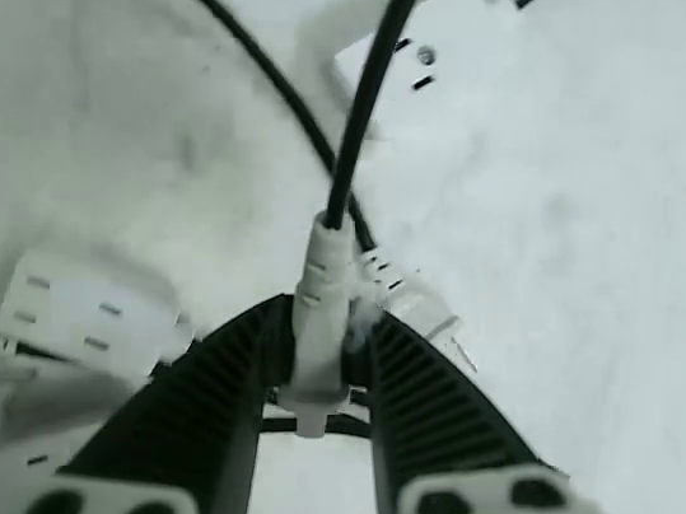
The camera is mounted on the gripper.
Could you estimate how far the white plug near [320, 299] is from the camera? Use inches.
4.8 in
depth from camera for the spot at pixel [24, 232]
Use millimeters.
185 mm
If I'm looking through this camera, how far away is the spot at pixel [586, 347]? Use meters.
0.196 m
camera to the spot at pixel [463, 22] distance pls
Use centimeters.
15.8 cm
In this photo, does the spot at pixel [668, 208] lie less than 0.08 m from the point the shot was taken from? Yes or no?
no
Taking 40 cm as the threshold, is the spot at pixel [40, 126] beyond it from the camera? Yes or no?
no
